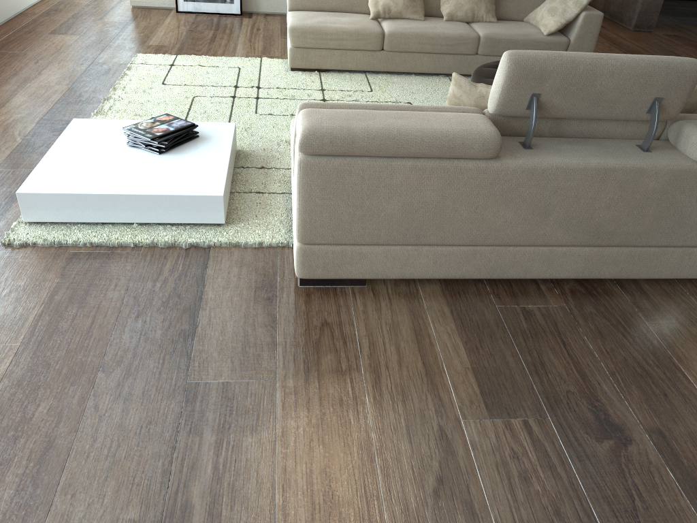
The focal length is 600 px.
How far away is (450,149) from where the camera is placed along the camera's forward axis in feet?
7.27

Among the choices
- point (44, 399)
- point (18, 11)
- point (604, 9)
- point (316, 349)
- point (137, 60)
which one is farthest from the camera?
point (604, 9)

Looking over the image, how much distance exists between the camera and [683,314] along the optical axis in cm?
253

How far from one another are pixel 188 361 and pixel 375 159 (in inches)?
38.9

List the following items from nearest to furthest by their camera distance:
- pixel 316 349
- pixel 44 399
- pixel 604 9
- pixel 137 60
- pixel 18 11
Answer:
pixel 44 399, pixel 316 349, pixel 137 60, pixel 18 11, pixel 604 9

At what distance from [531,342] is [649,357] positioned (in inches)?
17.3

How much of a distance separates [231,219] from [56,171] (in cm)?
84

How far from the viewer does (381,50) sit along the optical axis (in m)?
4.94

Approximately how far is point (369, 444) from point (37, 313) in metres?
1.35

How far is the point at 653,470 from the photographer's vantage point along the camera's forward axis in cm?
185

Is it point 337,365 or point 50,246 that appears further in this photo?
point 50,246

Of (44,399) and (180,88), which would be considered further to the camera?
(180,88)

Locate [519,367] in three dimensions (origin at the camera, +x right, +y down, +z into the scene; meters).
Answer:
(0.62, 0.39, 2.20)

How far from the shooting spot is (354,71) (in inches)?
199

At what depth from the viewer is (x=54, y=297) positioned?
7.75ft

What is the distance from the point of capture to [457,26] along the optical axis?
5043 millimetres

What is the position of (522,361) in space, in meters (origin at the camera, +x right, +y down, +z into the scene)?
(0.64, 0.37, 2.23)

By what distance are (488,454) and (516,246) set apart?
951 mm

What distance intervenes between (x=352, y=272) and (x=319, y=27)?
2991mm

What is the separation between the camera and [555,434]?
1.95 meters

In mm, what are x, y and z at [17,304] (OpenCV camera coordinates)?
(-1269, 163, 2313)

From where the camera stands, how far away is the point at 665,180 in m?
2.37

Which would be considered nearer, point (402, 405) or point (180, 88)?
point (402, 405)
